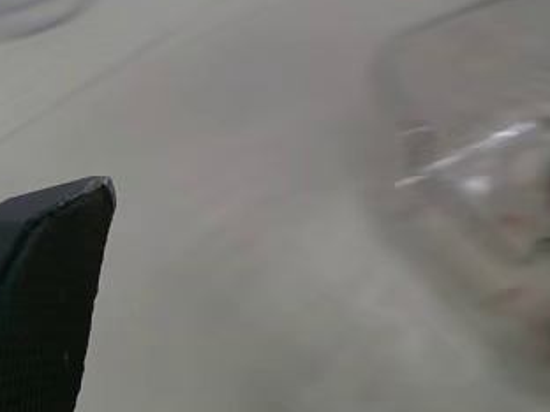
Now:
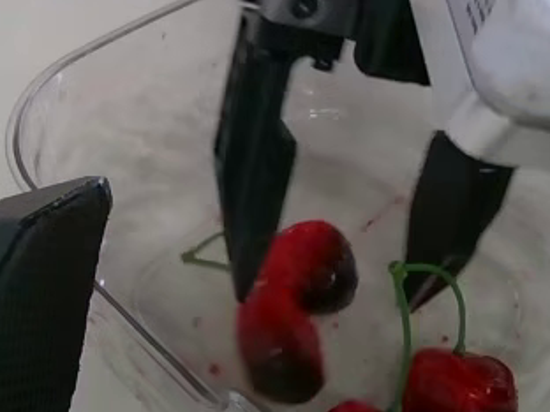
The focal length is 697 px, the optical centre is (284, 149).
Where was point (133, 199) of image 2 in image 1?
[420, 148]
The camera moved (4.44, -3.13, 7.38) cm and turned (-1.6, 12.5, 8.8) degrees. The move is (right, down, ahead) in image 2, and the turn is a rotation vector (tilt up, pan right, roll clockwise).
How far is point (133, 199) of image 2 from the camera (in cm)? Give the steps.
Match in image 1: (420, 148)
Lens distortion: small
With the camera's turn undone = (420, 148) rotated by (1.6, -12.5, -8.8) degrees = (264, 120)
Parallax in x = 264 − 133 = 131 px
Pixels from centre = 264 − 284 = -20 px
Depth = (focal length × move right − pixels from centre × move ahead) ÷ parallax = (697 × 4.44 − (-20) × 7.38) ÷ 131 = (3094.68 − (-147.6)) ÷ 131 = 3242.28 ÷ 131 = 24.8 cm
